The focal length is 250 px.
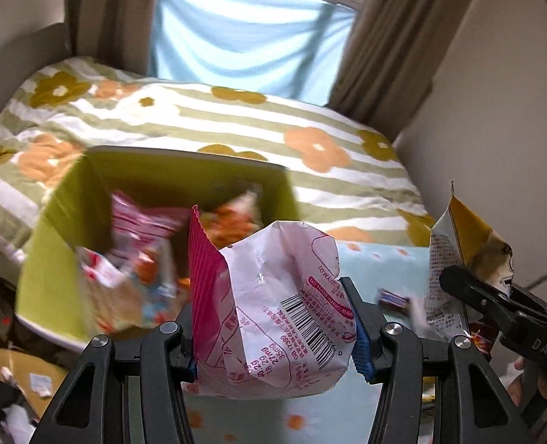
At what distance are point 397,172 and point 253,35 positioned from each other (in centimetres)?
104.0

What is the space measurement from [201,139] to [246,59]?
2.376 feet

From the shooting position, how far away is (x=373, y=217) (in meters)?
0.778

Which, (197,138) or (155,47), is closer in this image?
(197,138)

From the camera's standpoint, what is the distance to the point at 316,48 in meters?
1.114

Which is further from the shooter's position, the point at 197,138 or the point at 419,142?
the point at 419,142

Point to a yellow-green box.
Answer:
(43,266)

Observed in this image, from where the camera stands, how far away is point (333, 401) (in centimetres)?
25.9

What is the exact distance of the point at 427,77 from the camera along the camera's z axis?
978 mm

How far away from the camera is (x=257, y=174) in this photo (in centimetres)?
33.1

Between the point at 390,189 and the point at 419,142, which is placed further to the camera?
the point at 419,142

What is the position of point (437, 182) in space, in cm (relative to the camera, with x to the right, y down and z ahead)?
(79.3, -19.4, 98.7)

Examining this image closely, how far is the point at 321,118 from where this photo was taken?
1100mm

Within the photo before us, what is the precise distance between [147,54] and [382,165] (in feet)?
4.475

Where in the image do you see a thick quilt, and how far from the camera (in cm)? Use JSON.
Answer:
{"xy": [241, 126], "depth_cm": 88.8}

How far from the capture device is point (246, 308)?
0.245 ft

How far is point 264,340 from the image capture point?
71 mm

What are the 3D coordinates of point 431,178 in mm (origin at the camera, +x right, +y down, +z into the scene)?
(789, -219, 1032)

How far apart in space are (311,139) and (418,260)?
66.7cm
